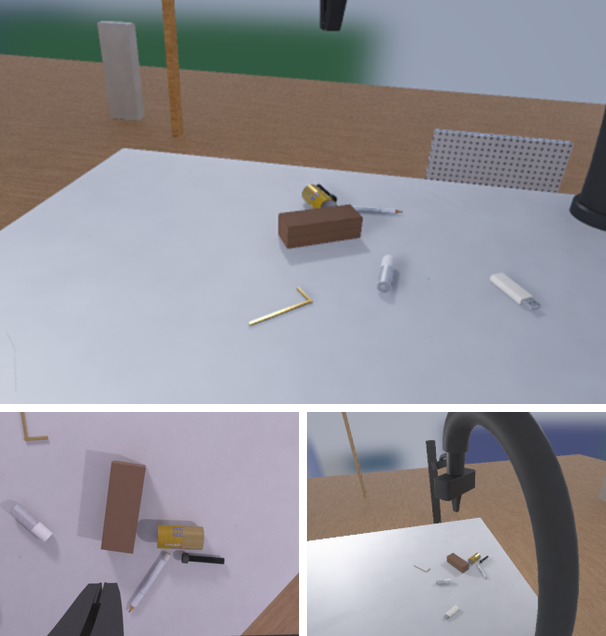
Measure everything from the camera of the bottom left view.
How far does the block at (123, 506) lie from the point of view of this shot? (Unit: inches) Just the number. 13.4
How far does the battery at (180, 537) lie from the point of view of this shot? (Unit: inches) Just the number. 14.0
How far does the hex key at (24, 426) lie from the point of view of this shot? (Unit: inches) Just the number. 13.6
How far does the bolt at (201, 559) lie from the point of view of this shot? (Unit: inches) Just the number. 14.9
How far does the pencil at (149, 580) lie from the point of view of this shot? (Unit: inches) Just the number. 15.2
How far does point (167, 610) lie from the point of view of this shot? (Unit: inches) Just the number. 15.9
